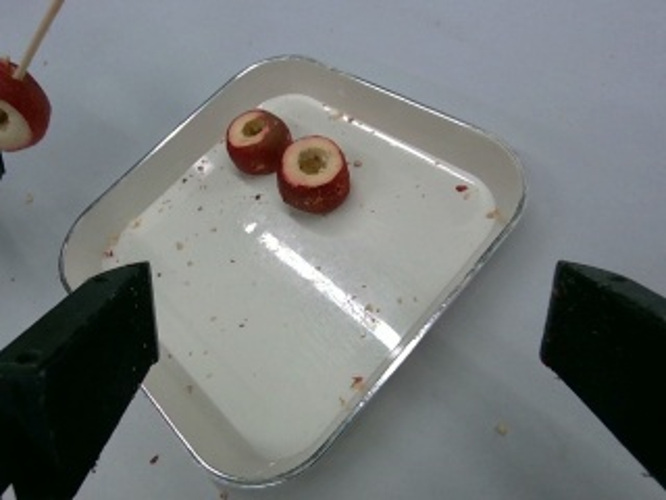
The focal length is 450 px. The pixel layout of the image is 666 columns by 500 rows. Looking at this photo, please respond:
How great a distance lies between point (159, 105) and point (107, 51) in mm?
89

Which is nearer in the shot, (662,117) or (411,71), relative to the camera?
(662,117)

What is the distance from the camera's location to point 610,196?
168 mm

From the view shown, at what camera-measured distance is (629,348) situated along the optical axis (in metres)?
0.075

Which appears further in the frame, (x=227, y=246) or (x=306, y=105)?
(x=306, y=105)

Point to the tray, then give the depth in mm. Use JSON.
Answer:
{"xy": [502, 178], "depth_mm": 169}

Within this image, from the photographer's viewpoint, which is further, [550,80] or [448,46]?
[448,46]

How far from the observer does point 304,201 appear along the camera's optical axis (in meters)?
0.177

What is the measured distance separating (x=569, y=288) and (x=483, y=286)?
0.075m

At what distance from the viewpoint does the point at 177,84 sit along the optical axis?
0.862 ft

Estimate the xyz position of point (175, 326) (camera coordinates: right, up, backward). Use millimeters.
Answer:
(-63, -30, -177)

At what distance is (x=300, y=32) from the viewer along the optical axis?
10.25 inches

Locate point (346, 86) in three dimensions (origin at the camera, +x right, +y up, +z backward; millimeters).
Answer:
(6, 75, -207)

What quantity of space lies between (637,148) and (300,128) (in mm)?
138

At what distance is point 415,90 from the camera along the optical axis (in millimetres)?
216

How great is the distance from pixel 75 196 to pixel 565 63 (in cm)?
24.7

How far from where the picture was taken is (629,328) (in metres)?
0.075

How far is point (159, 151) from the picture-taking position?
20.9 cm
